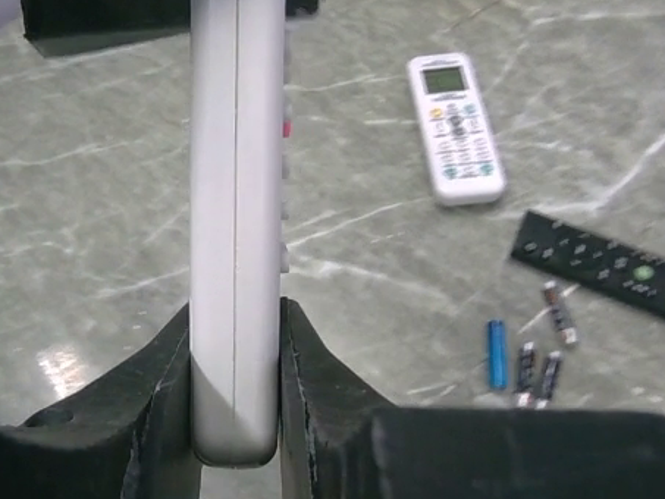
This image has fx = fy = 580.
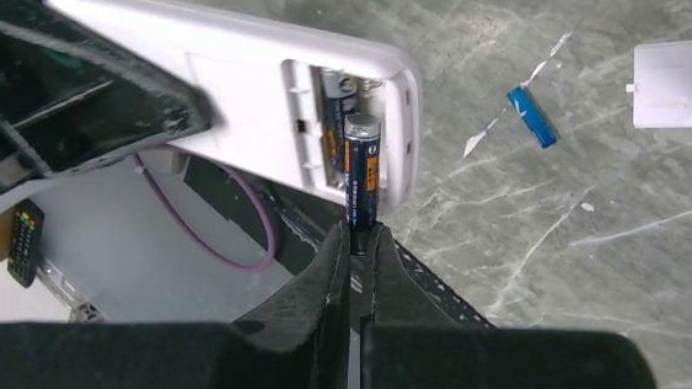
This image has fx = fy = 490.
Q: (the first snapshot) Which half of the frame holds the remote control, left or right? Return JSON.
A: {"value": "right"}
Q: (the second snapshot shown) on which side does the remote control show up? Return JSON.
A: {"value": "left"}
